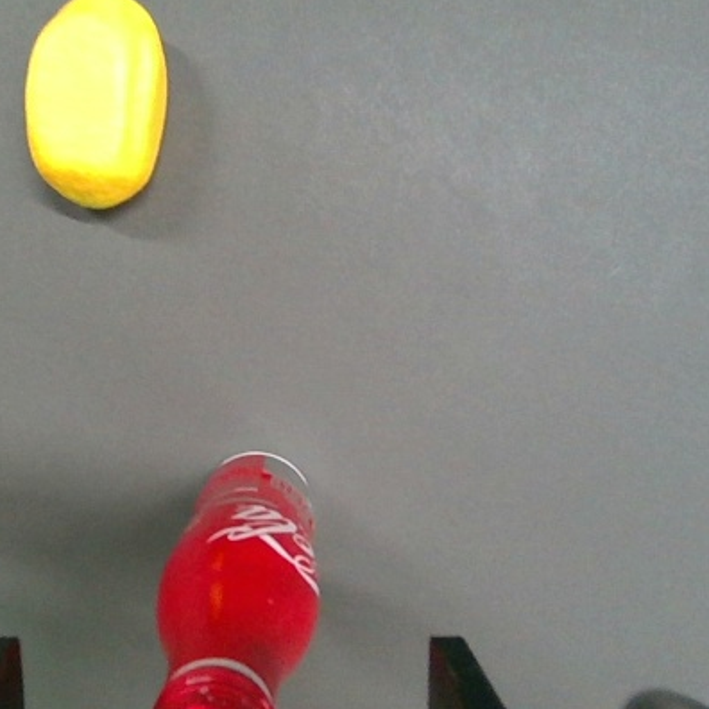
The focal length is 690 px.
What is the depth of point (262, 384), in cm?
31.3
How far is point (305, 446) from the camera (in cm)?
31.7
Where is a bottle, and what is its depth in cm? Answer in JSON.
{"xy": [239, 598], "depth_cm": 17.7}
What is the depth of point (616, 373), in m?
0.309
